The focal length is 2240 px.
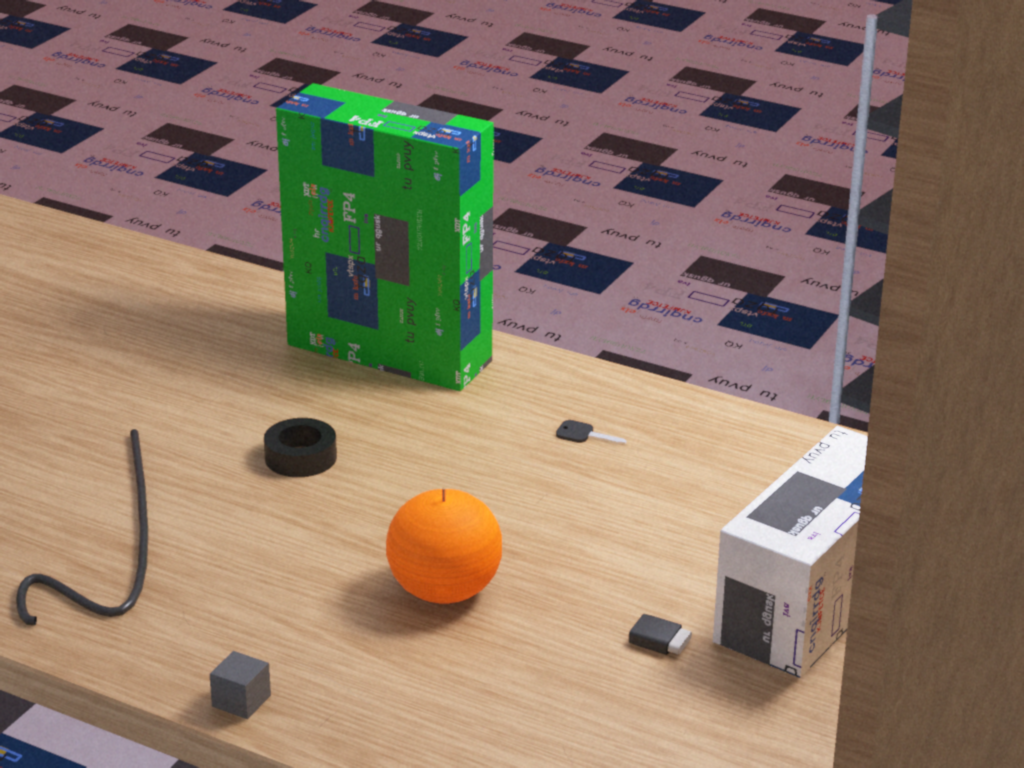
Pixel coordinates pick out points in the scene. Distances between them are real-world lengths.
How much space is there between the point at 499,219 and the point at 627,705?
2558mm

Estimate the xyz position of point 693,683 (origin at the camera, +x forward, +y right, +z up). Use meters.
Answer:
(1.452, 0.117, -0.194)

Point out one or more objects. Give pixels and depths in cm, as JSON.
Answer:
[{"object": "cube", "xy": [240, 684], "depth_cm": 140.4}]

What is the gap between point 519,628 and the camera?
1501mm

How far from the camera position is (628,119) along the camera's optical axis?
14.155ft

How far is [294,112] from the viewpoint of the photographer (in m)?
1.714

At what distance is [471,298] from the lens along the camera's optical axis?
1741mm

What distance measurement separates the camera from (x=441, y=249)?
67.27 inches

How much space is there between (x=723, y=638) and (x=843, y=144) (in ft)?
9.356

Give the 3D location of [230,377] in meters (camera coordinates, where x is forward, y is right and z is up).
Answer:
(1.782, -0.224, 0.005)

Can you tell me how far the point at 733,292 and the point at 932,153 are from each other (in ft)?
9.039

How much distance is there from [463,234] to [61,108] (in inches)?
110.20

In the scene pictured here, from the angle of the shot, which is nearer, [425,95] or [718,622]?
[718,622]

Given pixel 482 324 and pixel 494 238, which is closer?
pixel 482 324

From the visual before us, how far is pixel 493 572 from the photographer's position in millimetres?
1509

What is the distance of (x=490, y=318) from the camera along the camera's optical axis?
1.783m

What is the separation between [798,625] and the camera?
4.717ft

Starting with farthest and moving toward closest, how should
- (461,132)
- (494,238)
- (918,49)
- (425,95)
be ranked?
(425,95) > (494,238) > (461,132) > (918,49)
